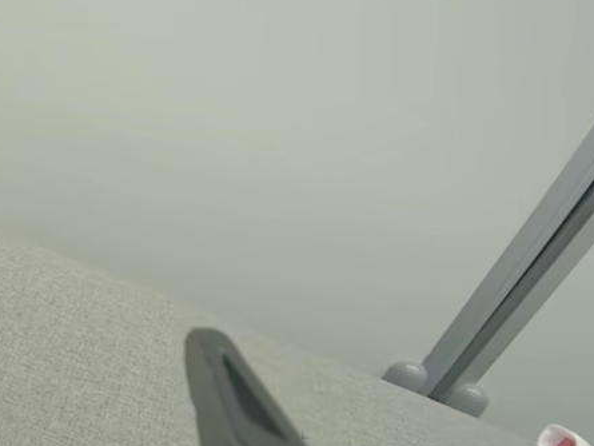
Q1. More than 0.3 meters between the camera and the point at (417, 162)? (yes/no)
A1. yes

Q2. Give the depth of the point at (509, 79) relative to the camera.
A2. 0.684 meters.

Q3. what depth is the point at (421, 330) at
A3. Roughly 0.786 meters.

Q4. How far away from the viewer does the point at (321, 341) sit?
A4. Maybe 0.793 meters.

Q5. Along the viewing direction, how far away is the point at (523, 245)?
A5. It's 0.746 meters away.

